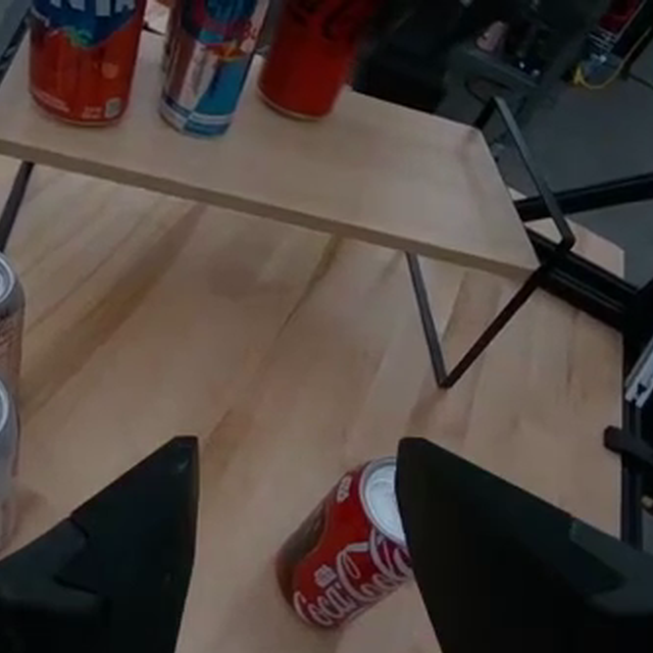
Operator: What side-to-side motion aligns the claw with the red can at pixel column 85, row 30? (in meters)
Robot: 0.102 m to the left
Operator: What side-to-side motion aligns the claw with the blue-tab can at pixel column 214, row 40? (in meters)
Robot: 0.029 m to the left
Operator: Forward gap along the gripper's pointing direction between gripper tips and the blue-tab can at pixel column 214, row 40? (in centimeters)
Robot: around 33.9 cm
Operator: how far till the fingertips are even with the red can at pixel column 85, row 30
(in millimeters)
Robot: around 310 mm
